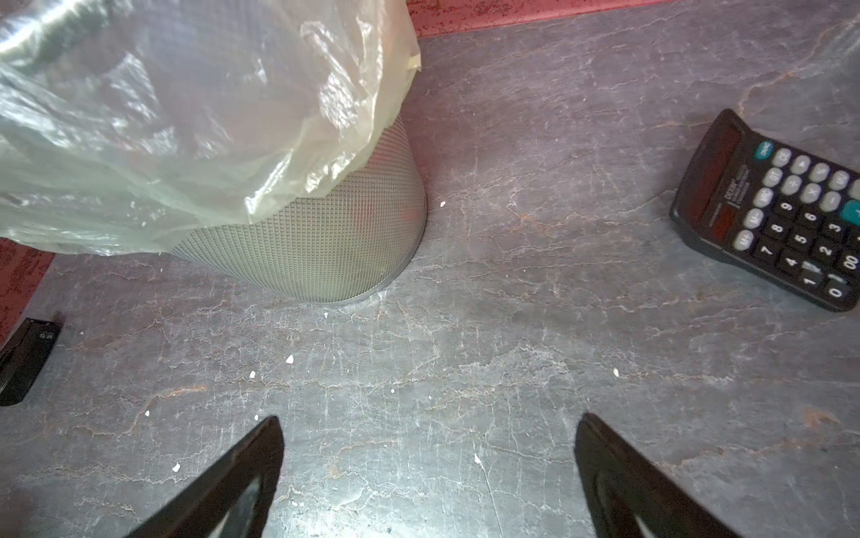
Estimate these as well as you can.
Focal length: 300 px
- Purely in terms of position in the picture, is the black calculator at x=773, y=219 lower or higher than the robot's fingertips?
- The black calculator at x=773, y=219 is higher in the picture.
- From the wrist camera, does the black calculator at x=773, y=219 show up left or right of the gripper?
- Right, I think.
